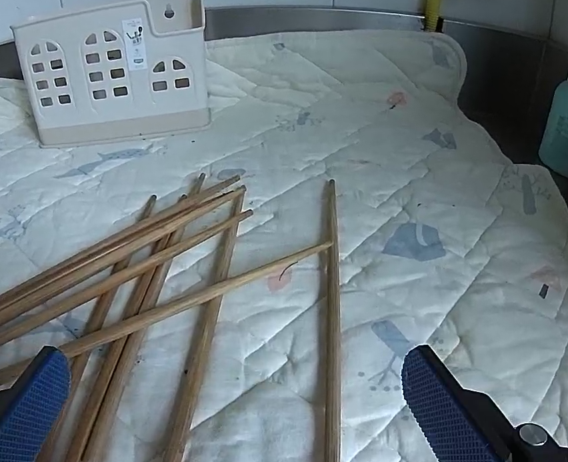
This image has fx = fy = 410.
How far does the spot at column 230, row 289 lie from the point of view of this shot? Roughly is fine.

23 cm from the camera.

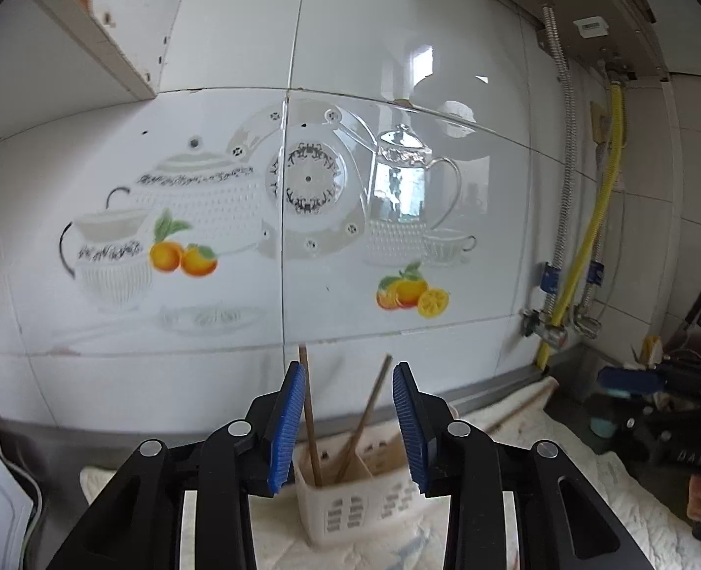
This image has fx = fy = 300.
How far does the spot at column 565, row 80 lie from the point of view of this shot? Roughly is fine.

26 cm from the camera.

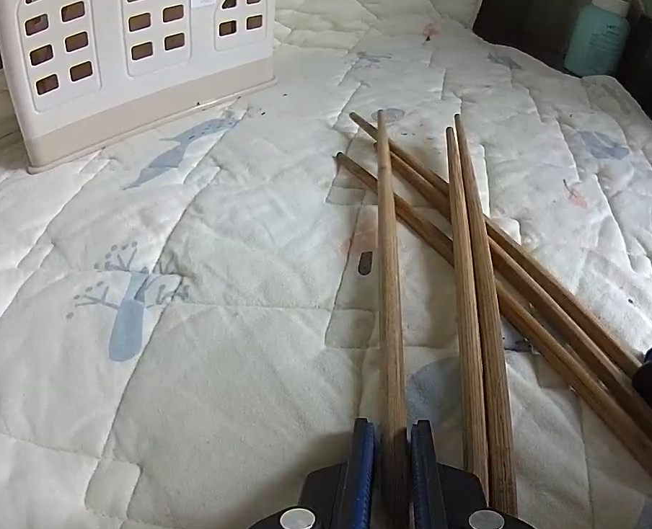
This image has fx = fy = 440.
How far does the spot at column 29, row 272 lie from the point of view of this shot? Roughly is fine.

17 cm from the camera.

